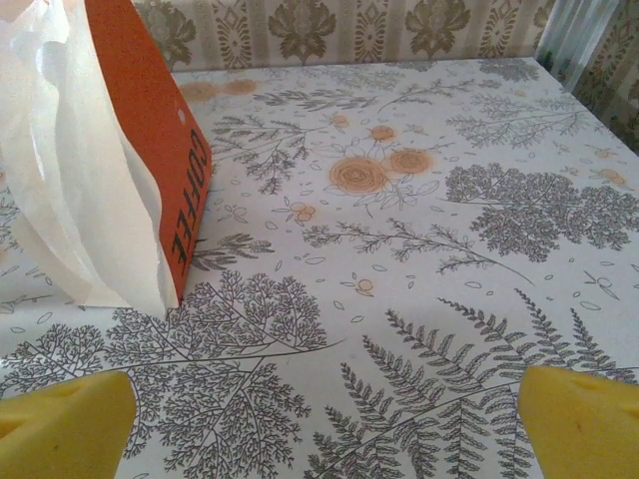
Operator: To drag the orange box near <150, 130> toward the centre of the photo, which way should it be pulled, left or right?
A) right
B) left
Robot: A) right
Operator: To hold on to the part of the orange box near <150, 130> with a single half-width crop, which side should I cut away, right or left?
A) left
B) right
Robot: B) right
